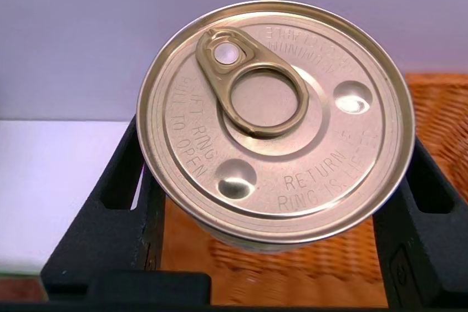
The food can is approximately 7 cm in width.
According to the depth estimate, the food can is 9 cm from the camera.
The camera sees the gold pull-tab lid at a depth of 10 cm.
